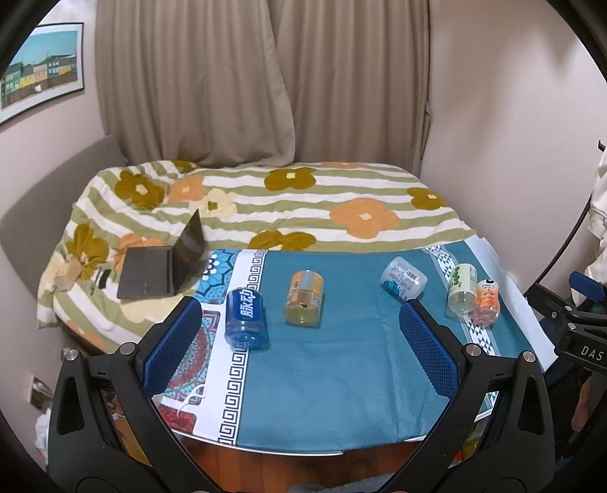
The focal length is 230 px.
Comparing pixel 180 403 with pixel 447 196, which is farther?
pixel 447 196

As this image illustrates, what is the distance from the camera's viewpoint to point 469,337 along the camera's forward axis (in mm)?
325

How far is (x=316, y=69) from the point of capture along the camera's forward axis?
114.9 centimetres

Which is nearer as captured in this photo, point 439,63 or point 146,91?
point 439,63

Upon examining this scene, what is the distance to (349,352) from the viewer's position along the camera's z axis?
33.8cm

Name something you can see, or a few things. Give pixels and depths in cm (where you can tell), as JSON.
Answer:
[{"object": "teal tablecloth", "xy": [341, 360], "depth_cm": 32.8}, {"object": "green-label cup", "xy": [461, 291], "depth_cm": 35.0}, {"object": "clear white cup", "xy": [403, 283]}, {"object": "pink-orange cup", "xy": [486, 303], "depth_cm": 32.2}, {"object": "blue cup", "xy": [246, 317], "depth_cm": 32.8}, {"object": "open laptop", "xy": [163, 266], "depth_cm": 75.3}]

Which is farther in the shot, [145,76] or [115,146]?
[115,146]

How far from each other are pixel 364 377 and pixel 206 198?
3.478 ft

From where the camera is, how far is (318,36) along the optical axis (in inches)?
39.41

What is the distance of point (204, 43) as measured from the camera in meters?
0.952

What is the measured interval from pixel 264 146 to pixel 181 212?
26.79 inches

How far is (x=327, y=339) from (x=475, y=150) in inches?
46.55

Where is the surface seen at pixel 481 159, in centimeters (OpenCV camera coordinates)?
(90.6, -36.8, 87.4)

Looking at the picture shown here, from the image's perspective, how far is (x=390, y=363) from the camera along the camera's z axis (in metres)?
0.314

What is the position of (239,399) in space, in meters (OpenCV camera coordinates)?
(-0.092, 0.248, 0.272)

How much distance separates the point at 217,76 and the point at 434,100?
135.3cm

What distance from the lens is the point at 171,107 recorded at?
3.868 feet

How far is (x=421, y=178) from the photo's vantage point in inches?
58.20
